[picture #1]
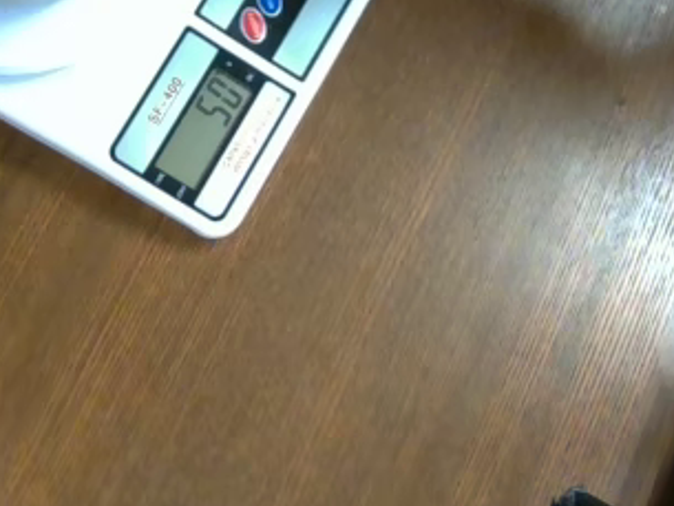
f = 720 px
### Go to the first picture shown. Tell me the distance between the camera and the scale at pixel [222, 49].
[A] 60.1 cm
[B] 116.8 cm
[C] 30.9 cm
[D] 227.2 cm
C

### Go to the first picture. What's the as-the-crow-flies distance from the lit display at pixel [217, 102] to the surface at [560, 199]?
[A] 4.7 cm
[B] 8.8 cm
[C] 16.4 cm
C

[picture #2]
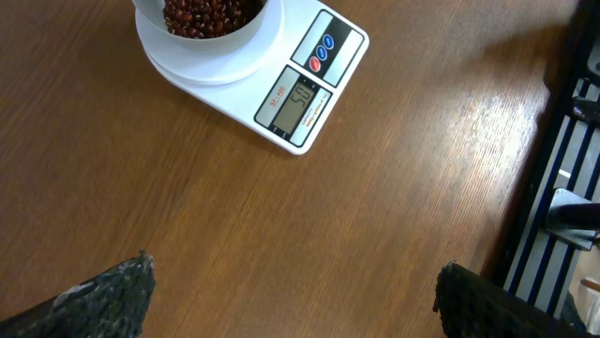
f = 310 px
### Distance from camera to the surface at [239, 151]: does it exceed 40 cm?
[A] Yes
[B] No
B

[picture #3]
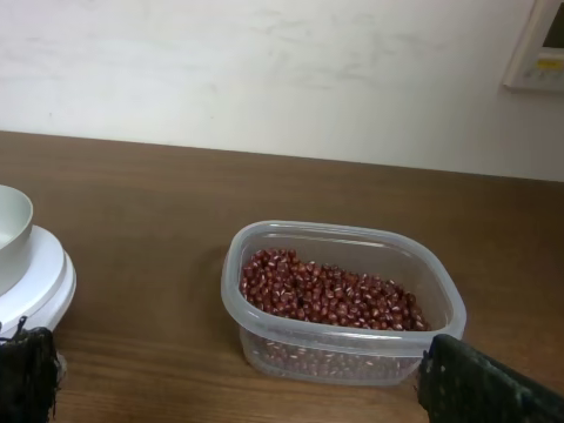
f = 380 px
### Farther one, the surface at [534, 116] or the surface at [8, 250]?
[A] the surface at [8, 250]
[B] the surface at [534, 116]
B

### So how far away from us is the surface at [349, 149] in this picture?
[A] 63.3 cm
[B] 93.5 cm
A

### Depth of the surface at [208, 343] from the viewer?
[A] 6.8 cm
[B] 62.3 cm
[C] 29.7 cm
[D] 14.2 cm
C

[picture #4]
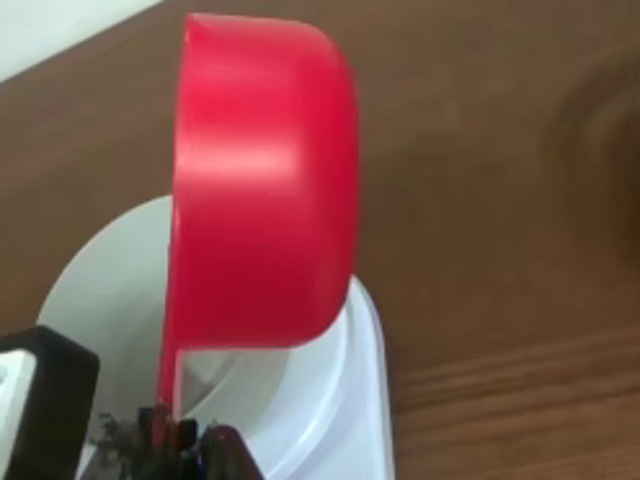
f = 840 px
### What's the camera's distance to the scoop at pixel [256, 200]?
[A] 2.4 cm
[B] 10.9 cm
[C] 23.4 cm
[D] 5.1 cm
B

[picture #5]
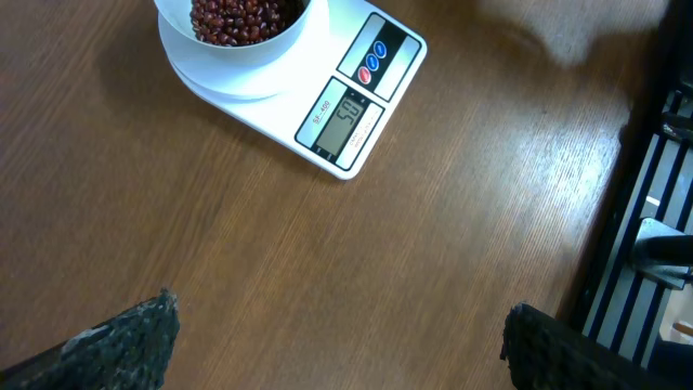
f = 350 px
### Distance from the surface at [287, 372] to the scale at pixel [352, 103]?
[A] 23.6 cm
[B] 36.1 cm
A

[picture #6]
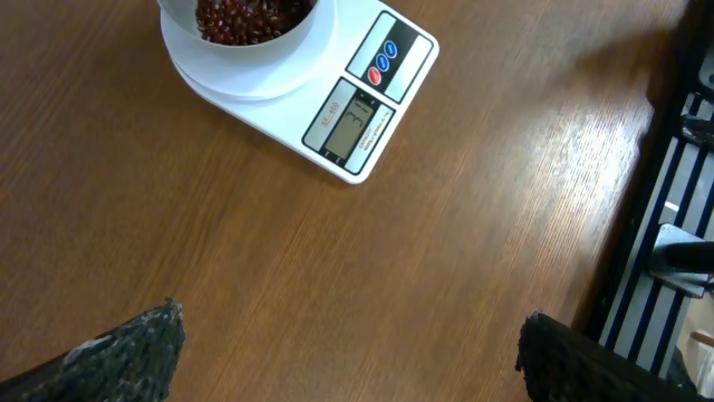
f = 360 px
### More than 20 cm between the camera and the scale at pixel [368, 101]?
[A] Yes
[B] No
A

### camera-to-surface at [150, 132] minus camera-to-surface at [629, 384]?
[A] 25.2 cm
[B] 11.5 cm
A

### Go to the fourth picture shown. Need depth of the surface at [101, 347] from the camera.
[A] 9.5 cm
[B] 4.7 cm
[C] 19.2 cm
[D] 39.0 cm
D

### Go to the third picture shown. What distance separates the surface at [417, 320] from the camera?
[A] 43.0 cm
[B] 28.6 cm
B

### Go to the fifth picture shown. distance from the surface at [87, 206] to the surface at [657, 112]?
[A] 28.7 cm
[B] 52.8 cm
B

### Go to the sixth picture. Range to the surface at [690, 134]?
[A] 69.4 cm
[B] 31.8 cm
B

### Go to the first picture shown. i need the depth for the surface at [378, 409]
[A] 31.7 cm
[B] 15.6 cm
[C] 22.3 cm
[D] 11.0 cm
A

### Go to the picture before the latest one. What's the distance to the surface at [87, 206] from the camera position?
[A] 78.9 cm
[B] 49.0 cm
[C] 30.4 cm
C

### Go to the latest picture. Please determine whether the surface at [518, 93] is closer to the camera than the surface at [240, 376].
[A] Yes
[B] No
B

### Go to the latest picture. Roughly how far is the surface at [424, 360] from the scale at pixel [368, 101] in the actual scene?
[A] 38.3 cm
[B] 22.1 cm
B

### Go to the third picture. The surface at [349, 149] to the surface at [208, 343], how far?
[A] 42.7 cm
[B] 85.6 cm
A

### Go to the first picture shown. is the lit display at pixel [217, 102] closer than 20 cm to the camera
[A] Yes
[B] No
B

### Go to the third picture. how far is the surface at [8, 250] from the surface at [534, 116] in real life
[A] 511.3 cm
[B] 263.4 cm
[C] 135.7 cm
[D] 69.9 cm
D

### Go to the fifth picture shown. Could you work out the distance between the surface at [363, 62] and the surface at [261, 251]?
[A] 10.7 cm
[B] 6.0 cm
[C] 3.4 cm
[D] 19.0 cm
D

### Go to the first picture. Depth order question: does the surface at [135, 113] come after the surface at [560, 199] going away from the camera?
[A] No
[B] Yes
A

